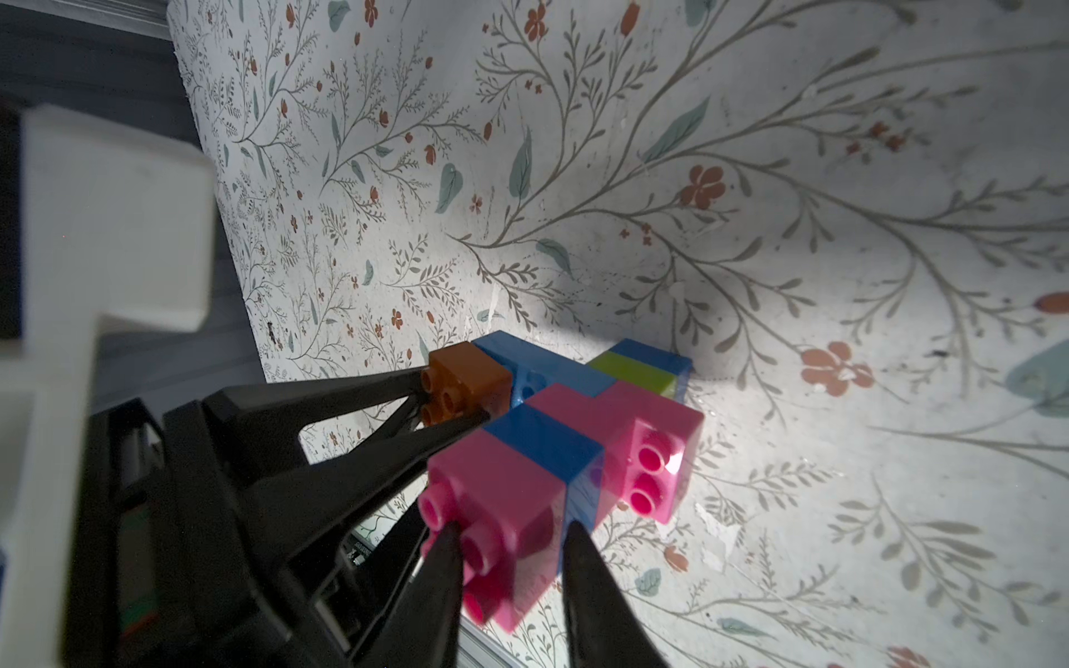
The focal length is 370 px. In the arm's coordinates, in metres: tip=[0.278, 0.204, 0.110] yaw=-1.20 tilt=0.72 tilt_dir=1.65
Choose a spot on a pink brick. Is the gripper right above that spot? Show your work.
Pink brick: at (491, 491)
Going straight down, the gripper lands at: (521, 540)
Offset right in the image ≈ -0.004 m
Offset up in the image ≈ 0.015 m
Image right, in the arm's axes = (cos(yaw), sin(yaw)) = (cos(-1.20), sin(-1.20)) = (0.362, -0.932)
Image up, in the arm's axes = (-sin(yaw), cos(yaw)) = (0.932, 0.362)
Move = offset right * image right + offset up * image up = -0.004 * (0.362, -0.932) + 0.015 * (0.932, 0.362) = (0.013, 0.009) m
Goal = tip + move = (0.278, 0.204) + (0.013, 0.009) = (0.291, 0.213) m
Length of the move = sqrt(0.013^2 + 0.009^2) = 0.016 m
Lined up (within 0.02 m)? 0.016 < 0.02, so yes
